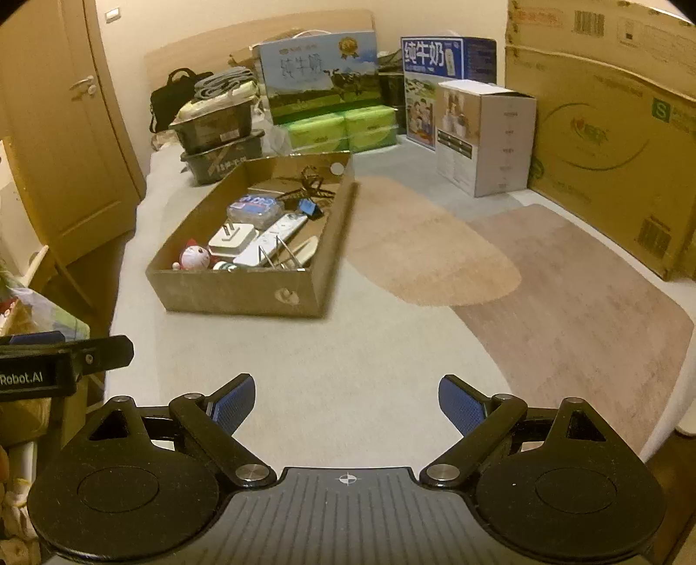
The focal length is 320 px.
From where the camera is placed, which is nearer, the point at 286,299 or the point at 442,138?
the point at 286,299

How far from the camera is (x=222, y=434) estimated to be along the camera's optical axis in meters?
0.070

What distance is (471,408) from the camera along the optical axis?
3.84 inches

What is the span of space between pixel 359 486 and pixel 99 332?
1.487 metres

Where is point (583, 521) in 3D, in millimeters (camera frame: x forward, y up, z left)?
(35, -38, -41)

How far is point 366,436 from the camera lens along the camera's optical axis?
0.248 m

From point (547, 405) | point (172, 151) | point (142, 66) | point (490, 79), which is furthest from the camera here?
point (142, 66)

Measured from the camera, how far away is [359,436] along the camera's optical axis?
249 millimetres

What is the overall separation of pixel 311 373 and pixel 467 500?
0.257 meters

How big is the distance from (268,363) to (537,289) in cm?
31.6

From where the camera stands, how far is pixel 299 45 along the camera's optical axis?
54.0cm

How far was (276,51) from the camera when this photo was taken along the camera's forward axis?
21.01 inches

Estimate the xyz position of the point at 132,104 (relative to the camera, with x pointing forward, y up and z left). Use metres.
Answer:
(1.228, 1.057, 1.154)

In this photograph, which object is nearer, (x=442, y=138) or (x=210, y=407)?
(x=210, y=407)

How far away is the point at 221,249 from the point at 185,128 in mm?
401

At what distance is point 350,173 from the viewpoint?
1.749 feet

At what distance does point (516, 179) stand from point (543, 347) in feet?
1.195

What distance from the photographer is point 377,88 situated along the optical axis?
670mm

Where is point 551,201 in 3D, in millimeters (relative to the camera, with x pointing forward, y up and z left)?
(493, 183, -376)

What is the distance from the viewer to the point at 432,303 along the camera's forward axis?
1.132 ft

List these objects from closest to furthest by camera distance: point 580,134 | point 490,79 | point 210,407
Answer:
point 210,407 → point 580,134 → point 490,79

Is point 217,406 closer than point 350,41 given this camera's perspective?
Yes

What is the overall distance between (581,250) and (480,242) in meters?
0.166
